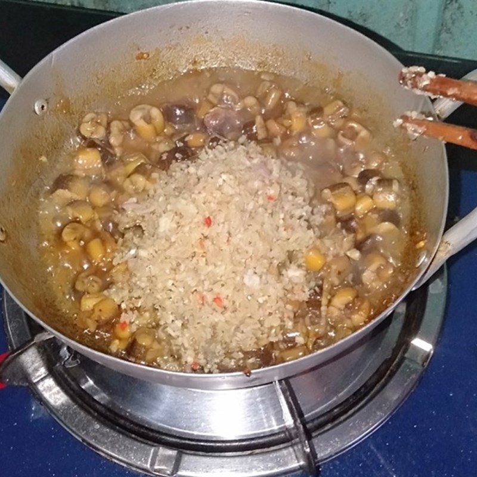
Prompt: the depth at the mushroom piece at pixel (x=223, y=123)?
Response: 0.684 metres from the camera.

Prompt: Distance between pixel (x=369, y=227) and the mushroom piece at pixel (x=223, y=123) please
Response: Somewhere around 0.127 metres.

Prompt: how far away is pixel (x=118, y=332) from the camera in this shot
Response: 0.604 metres from the camera.

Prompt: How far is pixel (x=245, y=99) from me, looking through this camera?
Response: Close to 0.690 metres.

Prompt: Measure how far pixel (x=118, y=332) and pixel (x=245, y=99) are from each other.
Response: Just about 0.193 metres.

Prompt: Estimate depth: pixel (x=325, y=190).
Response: The depth is 0.645 metres.

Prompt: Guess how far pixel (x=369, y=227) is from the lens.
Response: Somewhere near 0.642 metres.

